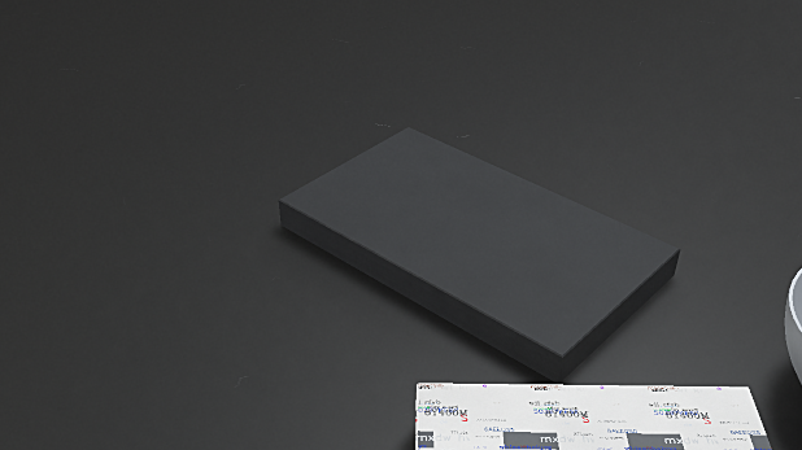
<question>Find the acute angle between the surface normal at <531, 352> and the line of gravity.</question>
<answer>90°</answer>
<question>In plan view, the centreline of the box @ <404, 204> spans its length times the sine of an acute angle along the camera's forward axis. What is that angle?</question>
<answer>42°</answer>
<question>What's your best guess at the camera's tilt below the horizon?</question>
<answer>36°</answer>
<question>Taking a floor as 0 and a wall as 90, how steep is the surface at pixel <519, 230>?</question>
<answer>0°</answer>
